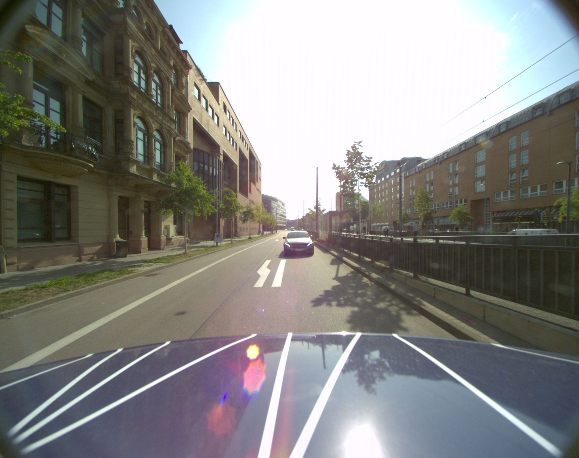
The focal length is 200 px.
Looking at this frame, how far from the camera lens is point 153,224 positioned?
14.6m

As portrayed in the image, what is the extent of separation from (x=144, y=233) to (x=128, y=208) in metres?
2.37

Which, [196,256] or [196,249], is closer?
[196,256]

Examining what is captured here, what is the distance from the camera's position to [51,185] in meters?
8.50

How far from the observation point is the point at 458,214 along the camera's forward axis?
34196mm

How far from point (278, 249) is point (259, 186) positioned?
43.7m

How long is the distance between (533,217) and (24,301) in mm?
42740

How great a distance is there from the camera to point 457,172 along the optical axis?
141ft

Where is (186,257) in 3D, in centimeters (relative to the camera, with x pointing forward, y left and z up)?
(1257, 643, -159)

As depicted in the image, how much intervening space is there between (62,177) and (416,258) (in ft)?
43.8

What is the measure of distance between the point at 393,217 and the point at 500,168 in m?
37.3

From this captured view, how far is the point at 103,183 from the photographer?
10.6 meters

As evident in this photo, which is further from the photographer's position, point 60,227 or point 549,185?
point 549,185

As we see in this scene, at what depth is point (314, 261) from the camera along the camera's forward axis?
33.8 feet

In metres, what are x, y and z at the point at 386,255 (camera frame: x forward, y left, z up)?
(6.10, -2.87, -0.71)

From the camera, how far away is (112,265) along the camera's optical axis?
9.44 m

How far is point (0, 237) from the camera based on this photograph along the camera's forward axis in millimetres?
6962

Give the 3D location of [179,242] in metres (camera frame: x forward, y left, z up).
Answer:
(17.44, 9.49, -0.97)

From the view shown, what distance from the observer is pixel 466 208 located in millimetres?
40579

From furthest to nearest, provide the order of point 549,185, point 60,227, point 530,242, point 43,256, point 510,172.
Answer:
point 510,172
point 549,185
point 530,242
point 60,227
point 43,256

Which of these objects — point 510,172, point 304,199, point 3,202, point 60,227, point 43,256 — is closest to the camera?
point 3,202

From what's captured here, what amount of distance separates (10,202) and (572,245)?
24398 millimetres

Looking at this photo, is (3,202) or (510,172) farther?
(510,172)
